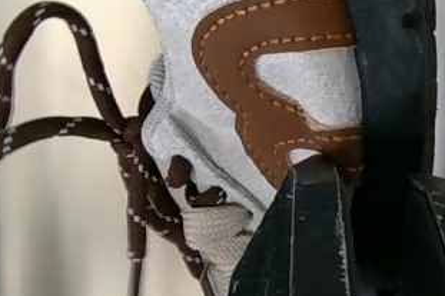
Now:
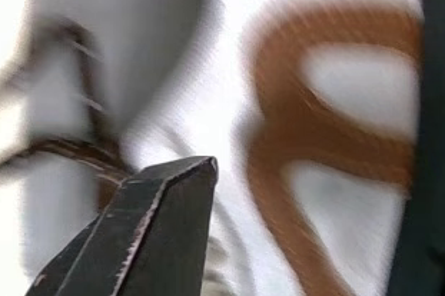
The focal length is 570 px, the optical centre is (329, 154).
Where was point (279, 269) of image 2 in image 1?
hidden
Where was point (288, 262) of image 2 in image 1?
hidden
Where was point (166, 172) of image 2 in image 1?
on the gripper
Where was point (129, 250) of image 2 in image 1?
on the gripper
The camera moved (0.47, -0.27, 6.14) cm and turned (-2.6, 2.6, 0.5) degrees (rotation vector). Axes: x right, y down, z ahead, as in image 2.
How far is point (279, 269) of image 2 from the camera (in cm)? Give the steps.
Match in image 1: hidden, so can't triangulate
Estimated depth ≈ 11.9 cm
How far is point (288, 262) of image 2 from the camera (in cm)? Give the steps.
Match in image 1: hidden, so can't triangulate
Estimated depth ≈ 11.9 cm
